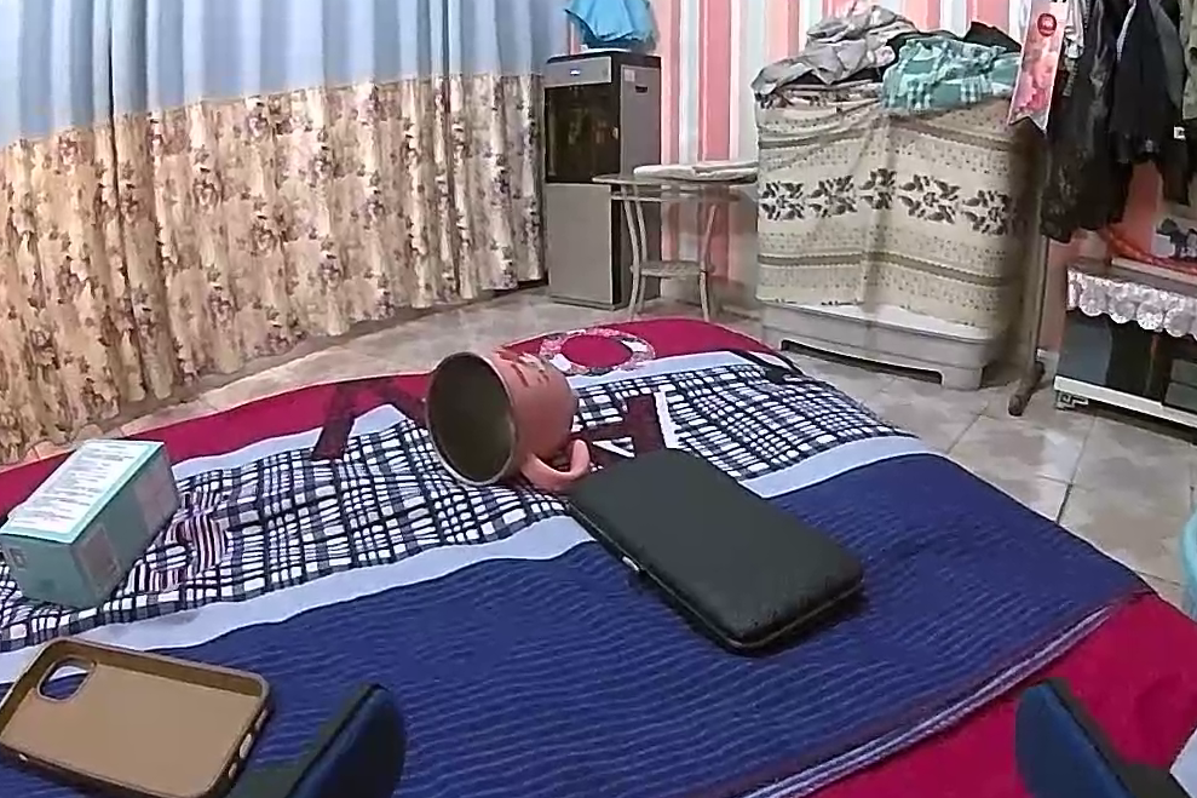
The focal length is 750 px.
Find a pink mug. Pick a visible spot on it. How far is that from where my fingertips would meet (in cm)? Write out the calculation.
Where the fingertips would meet: pixel (703, 674), depth ≈ 13.1 cm
Pink mug: pixel (500, 411), depth ≈ 40.7 cm
Ahead = object depth − fingertip depth = 40.7 − 13.1 = 27.6 cm
Right of the fingertips ≈ -11.4 cm
Down from the fingertips ≈ -7.3 cm
Total distance = √(ahead² + right² + down²) = √(27.6² + (-11.4)² + (-7.3)²) = 30.7 cm
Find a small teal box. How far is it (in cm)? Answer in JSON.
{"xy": [76, 535], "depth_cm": 28.4}
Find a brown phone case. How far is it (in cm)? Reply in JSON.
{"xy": [150, 727], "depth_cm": 23.9}
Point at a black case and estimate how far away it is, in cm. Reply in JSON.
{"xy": [742, 568], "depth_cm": 33.8}
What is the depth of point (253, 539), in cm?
37.0
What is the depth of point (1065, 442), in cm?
178.7
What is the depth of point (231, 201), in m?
1.982
